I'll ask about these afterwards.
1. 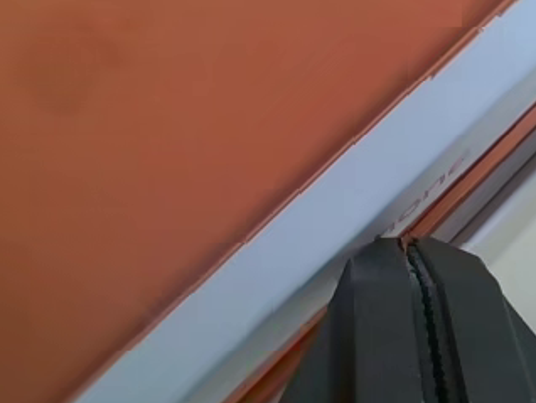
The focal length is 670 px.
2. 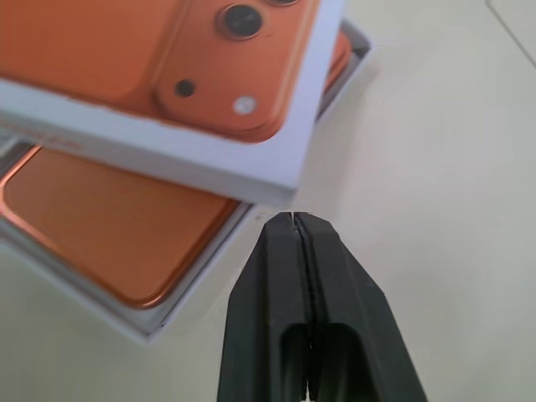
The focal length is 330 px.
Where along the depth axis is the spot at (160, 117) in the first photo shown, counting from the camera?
Roughly 0.09 m from the viewpoint.
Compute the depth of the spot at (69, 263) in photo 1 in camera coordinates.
It's about 0.09 m away.
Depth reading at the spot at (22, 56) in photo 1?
Depth: 0.09 m.
